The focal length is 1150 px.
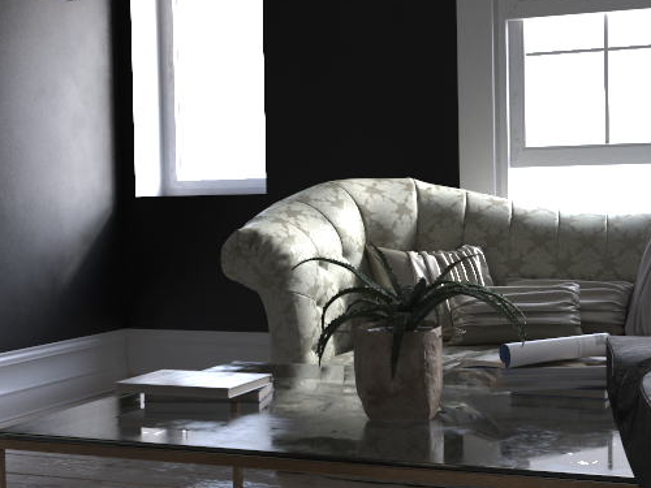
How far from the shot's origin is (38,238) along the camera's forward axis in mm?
5935

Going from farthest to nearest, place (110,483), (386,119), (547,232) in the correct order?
(386,119) > (547,232) > (110,483)

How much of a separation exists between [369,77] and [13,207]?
191 cm

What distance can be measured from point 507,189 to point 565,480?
3.74m

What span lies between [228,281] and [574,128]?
6.80 ft

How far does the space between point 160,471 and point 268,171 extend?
7.19 ft

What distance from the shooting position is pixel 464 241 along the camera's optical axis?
5080mm

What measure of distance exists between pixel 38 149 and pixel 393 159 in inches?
71.7

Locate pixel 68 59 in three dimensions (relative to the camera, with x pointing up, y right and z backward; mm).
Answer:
(985, -1368, -6169)

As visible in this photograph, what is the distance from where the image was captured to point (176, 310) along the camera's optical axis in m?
6.52

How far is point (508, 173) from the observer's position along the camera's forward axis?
5610mm

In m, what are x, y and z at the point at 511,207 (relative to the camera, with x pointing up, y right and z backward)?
(0.16, 0.83, -5.13)

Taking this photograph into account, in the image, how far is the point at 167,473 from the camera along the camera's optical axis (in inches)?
176

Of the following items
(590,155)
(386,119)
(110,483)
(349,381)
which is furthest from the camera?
(386,119)

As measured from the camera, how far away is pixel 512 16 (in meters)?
5.57

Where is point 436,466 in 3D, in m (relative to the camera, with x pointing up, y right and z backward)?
(-0.40, 0.20, -2.06)

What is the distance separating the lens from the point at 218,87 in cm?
673

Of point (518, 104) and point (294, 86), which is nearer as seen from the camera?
point (518, 104)

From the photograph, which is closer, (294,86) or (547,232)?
(547,232)

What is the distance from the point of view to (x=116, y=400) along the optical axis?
2815 millimetres

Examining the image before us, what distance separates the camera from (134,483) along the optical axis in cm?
433

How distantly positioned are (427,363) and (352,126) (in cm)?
370

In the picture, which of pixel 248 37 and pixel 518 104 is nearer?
pixel 518 104
